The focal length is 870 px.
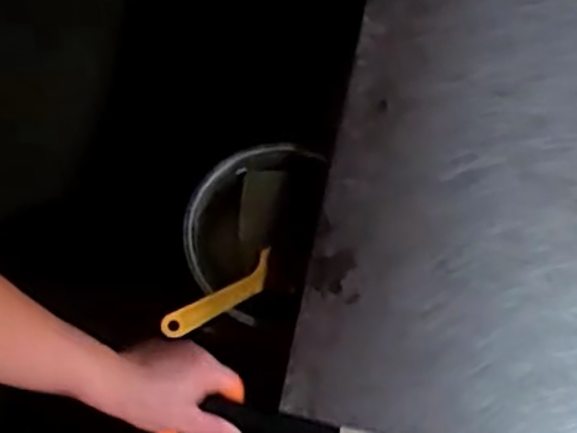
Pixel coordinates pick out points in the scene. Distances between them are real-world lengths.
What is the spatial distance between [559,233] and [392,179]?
14.6 cm

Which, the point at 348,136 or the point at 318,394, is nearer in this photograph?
the point at 318,394

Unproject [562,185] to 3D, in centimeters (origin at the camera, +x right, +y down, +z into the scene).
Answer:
(23.3, -2.5, 75.3)

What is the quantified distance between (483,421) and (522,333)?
3.08 inches

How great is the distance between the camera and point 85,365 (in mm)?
573

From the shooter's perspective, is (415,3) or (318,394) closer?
(318,394)

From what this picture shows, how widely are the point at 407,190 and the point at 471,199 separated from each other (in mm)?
55

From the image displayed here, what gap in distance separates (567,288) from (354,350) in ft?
0.590

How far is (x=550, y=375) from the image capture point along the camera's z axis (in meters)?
0.691

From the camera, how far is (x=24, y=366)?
1.815 ft

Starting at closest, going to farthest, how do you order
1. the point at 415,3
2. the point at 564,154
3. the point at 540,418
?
the point at 540,418 → the point at 564,154 → the point at 415,3

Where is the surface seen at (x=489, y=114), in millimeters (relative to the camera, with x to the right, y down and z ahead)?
(178, -90, 784)

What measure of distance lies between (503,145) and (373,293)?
0.590 ft

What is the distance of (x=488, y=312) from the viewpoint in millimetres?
711

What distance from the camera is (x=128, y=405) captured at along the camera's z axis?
0.594 metres

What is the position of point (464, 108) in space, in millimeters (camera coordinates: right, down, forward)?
(157, -96, 789)

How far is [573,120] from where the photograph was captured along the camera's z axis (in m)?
0.784

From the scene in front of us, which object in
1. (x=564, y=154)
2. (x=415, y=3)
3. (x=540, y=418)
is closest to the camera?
(x=540, y=418)

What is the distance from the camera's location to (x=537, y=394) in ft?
2.255

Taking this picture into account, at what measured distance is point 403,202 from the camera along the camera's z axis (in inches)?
29.96

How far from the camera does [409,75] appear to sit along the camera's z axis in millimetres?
809

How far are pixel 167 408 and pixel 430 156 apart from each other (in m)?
0.330

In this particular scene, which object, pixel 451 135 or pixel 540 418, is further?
pixel 451 135
